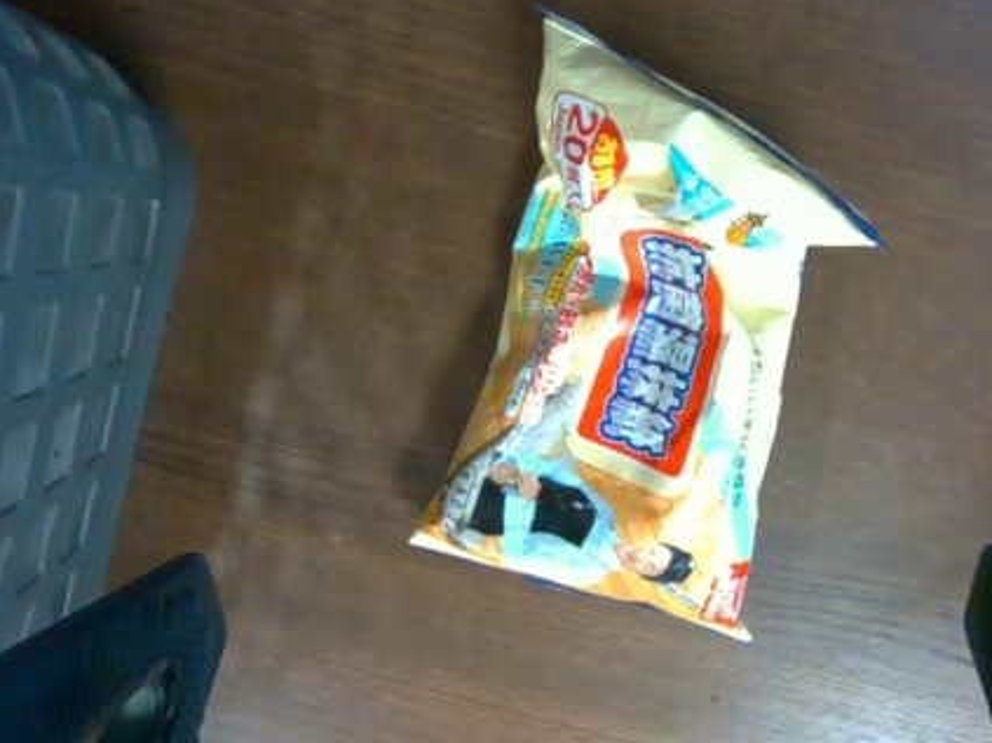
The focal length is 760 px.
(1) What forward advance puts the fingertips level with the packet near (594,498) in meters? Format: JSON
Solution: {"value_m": 0.149}
